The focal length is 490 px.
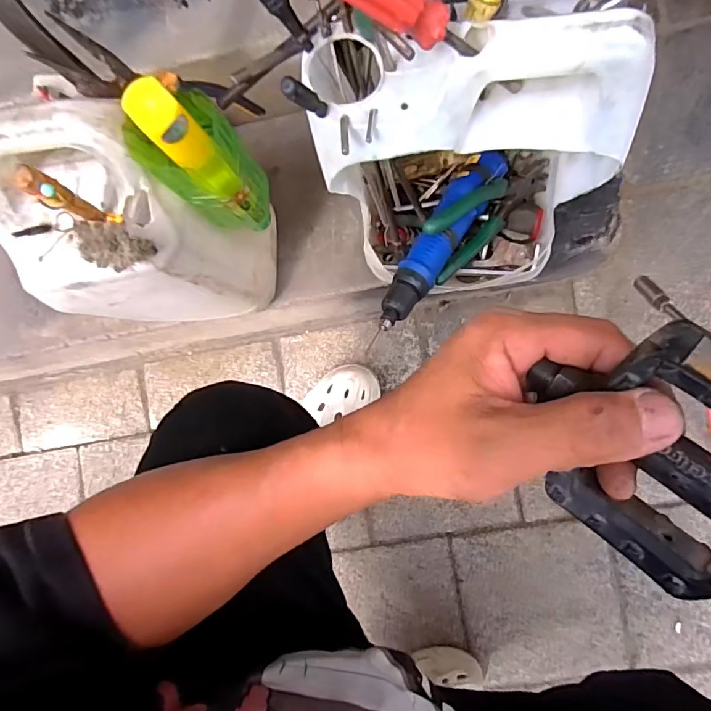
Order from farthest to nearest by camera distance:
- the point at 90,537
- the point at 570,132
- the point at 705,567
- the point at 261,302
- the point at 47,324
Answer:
the point at 47,324 → the point at 261,302 → the point at 570,132 → the point at 90,537 → the point at 705,567

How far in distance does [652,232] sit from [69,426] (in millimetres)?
1049

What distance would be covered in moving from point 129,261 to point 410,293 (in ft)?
0.852

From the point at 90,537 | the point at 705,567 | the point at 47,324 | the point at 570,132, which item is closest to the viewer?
the point at 705,567

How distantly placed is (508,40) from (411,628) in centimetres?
82.2

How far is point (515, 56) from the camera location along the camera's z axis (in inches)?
12.21

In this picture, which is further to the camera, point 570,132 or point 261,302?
point 261,302

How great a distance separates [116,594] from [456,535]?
63.2cm

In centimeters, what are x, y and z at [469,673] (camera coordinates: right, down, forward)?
(17.7, 49.2, 73.3)

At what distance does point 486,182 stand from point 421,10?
30.3 centimetres

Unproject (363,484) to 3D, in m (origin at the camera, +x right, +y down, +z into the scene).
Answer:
(0.004, 0.061, 0.231)

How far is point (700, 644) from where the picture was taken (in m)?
0.713

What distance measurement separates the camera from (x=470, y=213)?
548mm

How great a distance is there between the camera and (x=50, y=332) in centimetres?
72.6

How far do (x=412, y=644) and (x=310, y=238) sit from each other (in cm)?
67.4

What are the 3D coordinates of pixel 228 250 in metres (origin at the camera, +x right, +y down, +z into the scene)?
(-0.130, -0.108, 0.523)

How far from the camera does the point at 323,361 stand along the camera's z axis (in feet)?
2.783

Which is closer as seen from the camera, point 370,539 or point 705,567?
point 705,567

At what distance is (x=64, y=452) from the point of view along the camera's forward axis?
90.5cm

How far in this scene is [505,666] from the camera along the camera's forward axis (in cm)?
76.2

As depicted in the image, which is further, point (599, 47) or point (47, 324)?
point (47, 324)

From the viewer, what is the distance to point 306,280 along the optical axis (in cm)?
67.9

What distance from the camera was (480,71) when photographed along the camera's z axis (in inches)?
12.47
